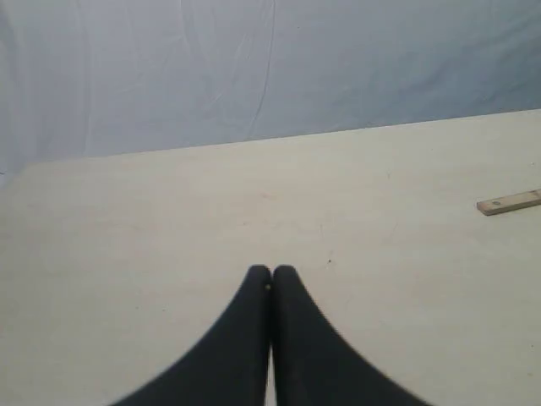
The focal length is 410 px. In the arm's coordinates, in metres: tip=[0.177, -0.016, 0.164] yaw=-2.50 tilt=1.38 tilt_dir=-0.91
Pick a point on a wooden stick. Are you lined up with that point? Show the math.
Wooden stick: at (508, 203)
Going straight down, the gripper lands: below the image
Offset right in the image: about 0.241 m
Offset up in the image: about 0.296 m
Image right, in the arm's axes = (cos(yaw), sin(yaw)) = (cos(-2.50), sin(-2.50)) = (-0.801, -0.598)
Image up, in the arm's axes = (-sin(yaw), cos(yaw)) = (0.598, -0.801)
Move = offset right * image right + offset up * image up = 0.241 * (-0.801, -0.598) + 0.296 * (0.598, -0.801) = (-0.016, -0.381) m
Goal = tip + move = (0.177, -0.016) + (-0.016, -0.381) = (0.161, -0.397) m
Length of the move = sqrt((-0.016)^2 + (-0.381)^2) = 0.381 m
Lined up (within 0.02 m)? 0.381 >= 0.02, so no
